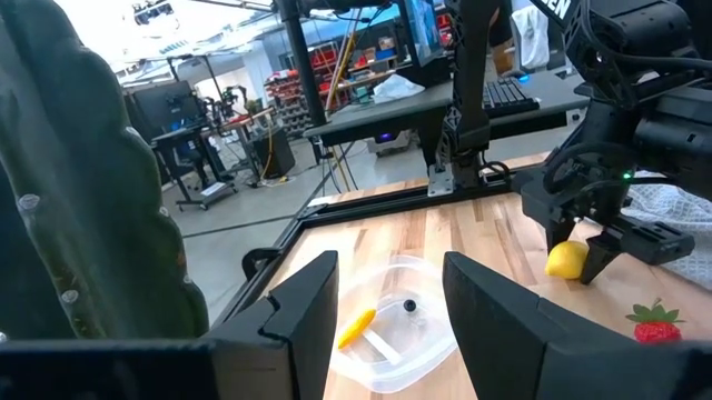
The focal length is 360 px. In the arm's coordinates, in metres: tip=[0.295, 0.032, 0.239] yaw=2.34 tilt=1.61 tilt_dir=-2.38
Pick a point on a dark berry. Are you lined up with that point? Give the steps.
Dark berry: at (411, 306)
Spot straight below the gripper: below the image
Offset right in the image ~ -0.005 m
Offset up in the image ~ 0.291 m
Image right, in the arm's axes = (cos(yaw), sin(yaw)) = (cos(2.34), sin(2.34)) = (-0.696, 0.718)
Image up, in the arm's axes = (-sin(yaw), cos(yaw)) = (-0.718, -0.696)
Move = offset right * image right + offset up * image up = -0.005 * (-0.696, 0.718) + 0.291 * (-0.718, -0.696) = (-0.205, -0.206) m
Target = tip + move = (0.295, 0.032) + (-0.205, -0.206) = (0.090, -0.174) m
Distance to move = sqrt((-0.205)**2 + (-0.206)**2) = 0.291 m
Lined up (within 0.02 m)? 0.291 >= 0.02, so no
